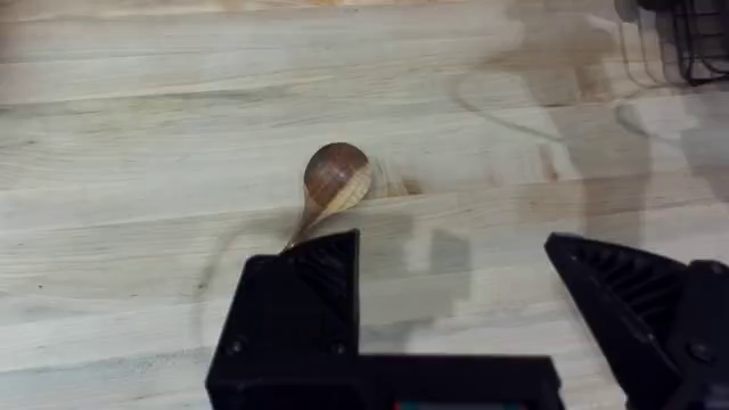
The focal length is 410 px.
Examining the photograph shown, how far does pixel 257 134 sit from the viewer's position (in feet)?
1.521

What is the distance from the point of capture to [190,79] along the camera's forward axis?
0.464m

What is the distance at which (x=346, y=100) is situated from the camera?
1.563ft

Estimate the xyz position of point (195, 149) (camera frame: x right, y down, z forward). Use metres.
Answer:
(-0.182, -0.065, 0.456)

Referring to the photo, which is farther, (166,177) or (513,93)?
(513,93)

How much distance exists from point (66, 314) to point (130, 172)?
6.31 inches

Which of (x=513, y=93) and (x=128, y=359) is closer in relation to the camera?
(x=128, y=359)

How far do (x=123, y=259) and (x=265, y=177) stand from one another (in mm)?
172

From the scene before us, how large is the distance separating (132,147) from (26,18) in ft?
0.609

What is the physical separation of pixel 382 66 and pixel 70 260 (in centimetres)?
39.9

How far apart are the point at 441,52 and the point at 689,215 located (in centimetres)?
35.6

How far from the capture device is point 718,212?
50.1cm

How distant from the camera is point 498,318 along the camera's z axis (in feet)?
1.530

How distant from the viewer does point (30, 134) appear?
0.443m

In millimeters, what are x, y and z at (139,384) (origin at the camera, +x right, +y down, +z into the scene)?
(-230, 182, 429)

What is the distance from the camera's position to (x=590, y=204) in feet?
1.604

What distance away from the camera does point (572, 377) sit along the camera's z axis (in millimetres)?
467

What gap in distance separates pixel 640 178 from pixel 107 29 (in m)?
0.640

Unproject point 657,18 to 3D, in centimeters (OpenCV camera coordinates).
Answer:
(37.3, -23.9, 52.1)

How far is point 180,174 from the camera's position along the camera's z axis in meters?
0.452

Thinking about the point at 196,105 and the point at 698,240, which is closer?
the point at 196,105
